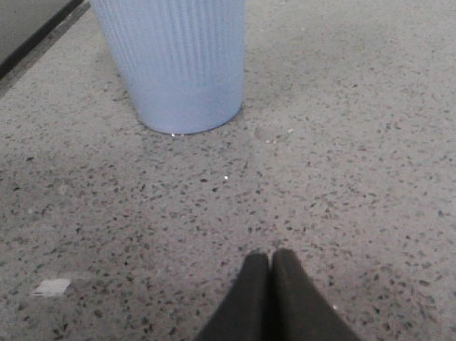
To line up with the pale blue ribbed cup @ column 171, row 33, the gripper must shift left.
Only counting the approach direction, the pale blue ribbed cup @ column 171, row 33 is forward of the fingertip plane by 4.0 inches.
